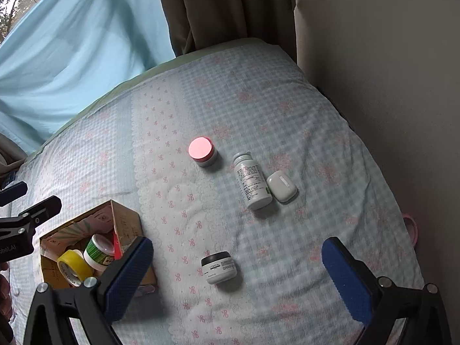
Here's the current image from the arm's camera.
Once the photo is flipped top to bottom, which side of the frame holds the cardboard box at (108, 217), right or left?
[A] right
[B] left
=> B
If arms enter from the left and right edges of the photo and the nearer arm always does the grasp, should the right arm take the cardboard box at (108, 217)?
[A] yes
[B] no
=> B
